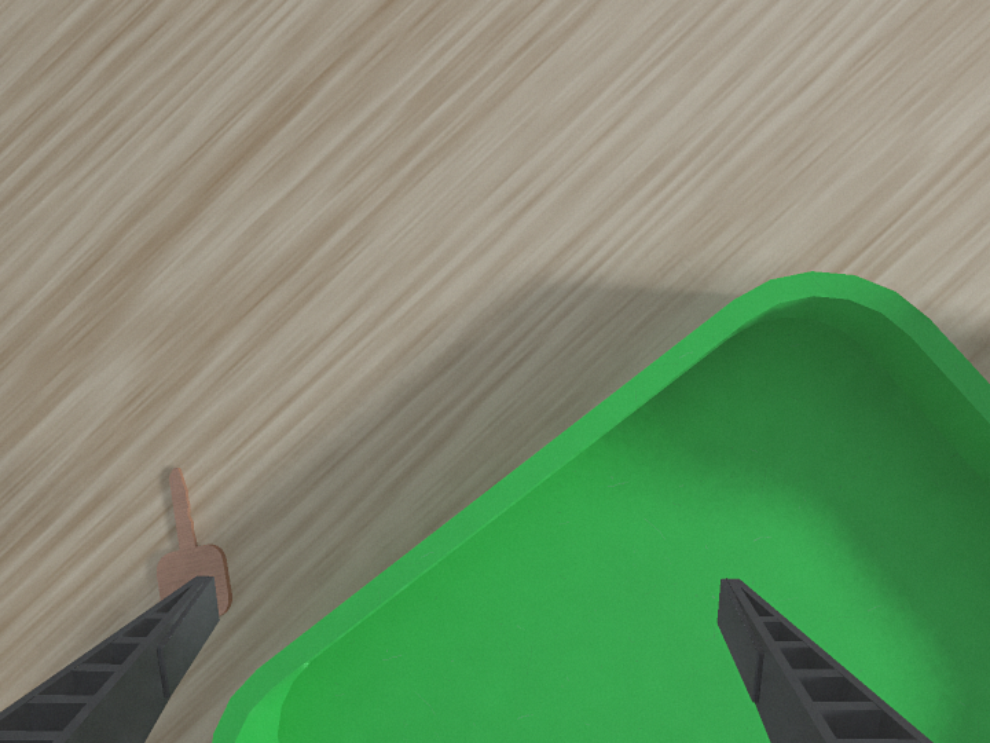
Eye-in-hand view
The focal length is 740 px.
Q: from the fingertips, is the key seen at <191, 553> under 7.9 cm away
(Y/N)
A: N
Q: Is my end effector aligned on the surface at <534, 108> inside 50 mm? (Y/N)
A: N
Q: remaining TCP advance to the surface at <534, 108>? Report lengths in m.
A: 0.164 m
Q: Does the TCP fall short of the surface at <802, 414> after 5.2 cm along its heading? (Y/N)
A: Y
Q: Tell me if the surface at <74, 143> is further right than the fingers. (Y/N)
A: N
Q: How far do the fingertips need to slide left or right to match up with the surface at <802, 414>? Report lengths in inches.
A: right by 4.3 in
